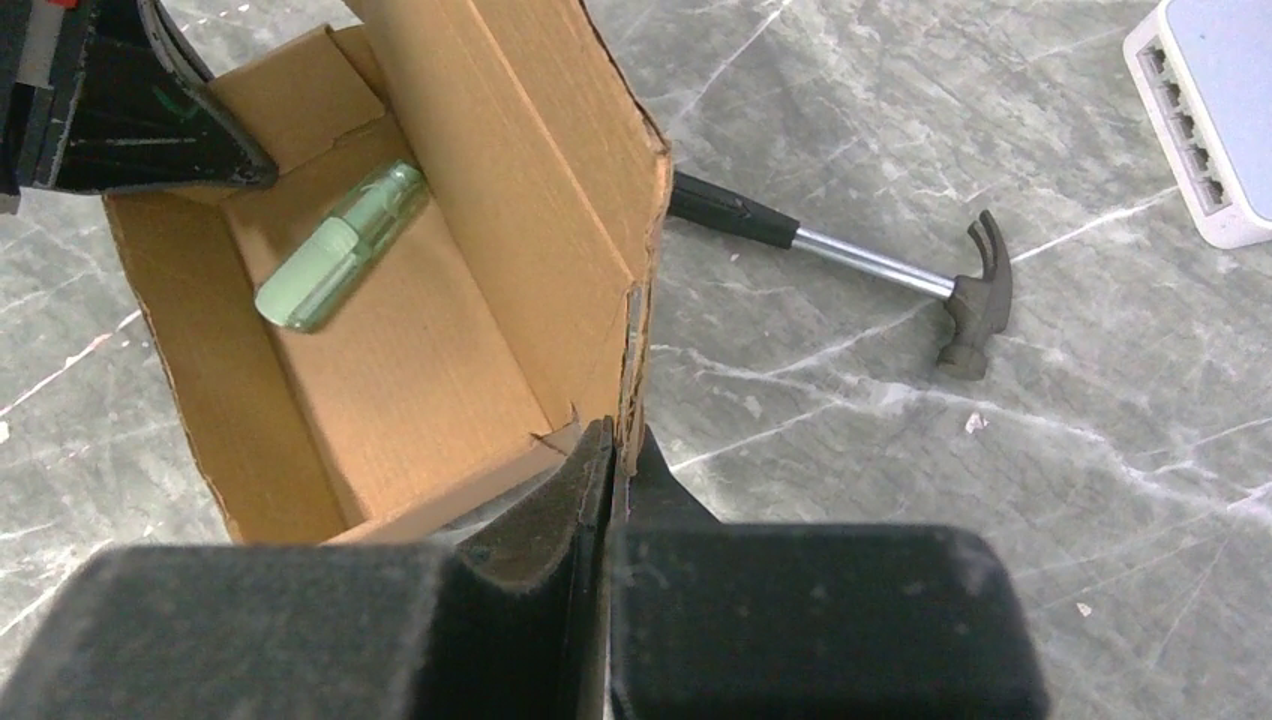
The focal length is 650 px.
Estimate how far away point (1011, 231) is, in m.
0.267
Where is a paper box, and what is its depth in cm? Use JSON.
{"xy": [368, 423], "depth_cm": 26.4}
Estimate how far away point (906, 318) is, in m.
0.263
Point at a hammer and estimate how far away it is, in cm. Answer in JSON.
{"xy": [708, 206], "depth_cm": 26.5}
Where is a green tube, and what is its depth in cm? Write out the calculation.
Position in the image: (302, 293)
Edges: (320, 223), (367, 269)
Size in the image = √((367 − 320)² + (269 − 223)²) = 66 px
Physical size ≈ 2.7 cm
Distance = focal length × physical size / size in the image = 650 × 2.7 / 66 = 26.6 cm
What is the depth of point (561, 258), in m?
0.163
